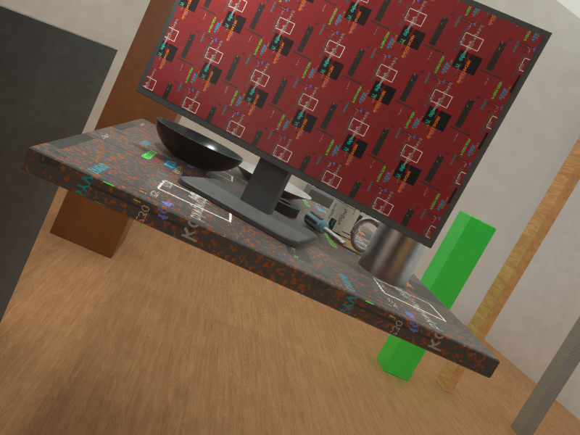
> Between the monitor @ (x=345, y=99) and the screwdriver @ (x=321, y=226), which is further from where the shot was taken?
the screwdriver
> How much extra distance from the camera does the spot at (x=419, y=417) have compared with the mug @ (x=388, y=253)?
approximately 137.8 cm
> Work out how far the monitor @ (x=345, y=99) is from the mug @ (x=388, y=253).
approximately 26.1 cm
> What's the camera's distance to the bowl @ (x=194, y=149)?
approximately 101.1 cm
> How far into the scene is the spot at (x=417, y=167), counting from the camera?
approximately 81.8 cm
